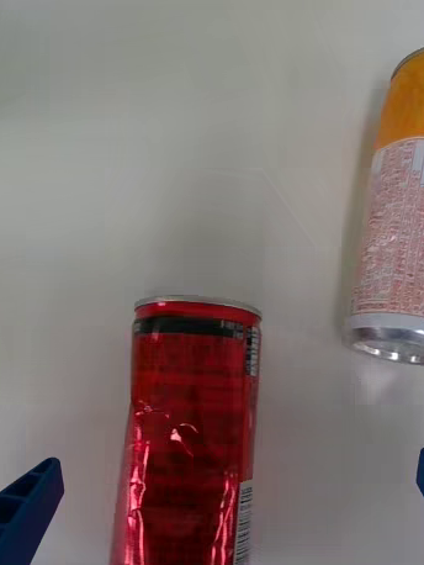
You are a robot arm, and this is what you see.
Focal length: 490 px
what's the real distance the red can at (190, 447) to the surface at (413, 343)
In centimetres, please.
roughly 9.2 cm
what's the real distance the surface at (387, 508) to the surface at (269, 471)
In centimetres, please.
roughly 5.6 cm
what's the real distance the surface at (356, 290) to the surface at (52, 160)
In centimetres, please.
roughly 15.7 cm
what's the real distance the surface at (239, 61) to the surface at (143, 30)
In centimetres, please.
roughly 5.3 cm
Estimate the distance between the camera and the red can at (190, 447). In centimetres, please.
It's 16.2 cm away.
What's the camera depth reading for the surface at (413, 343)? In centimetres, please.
17.8 cm, roughly.
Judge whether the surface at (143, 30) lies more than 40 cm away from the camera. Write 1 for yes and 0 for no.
0
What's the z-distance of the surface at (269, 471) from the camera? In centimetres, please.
Close to 20.8 cm.
